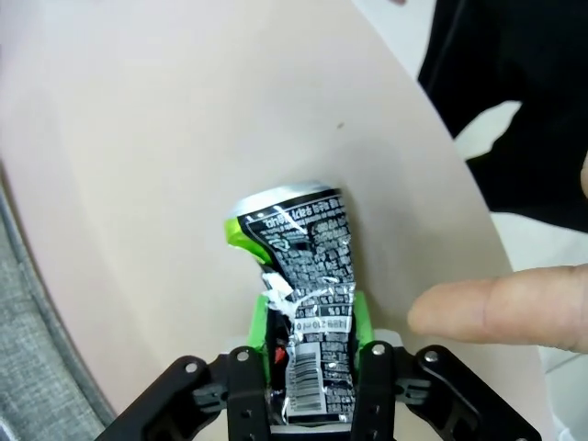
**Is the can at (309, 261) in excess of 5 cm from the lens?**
Yep.

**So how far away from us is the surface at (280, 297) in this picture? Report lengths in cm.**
12.5 cm.

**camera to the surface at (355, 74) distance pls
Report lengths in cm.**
15.7 cm.

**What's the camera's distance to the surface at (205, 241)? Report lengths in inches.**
6.8 in.

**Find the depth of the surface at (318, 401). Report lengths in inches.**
4.1 in.

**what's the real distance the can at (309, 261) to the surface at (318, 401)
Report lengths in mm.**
50 mm.

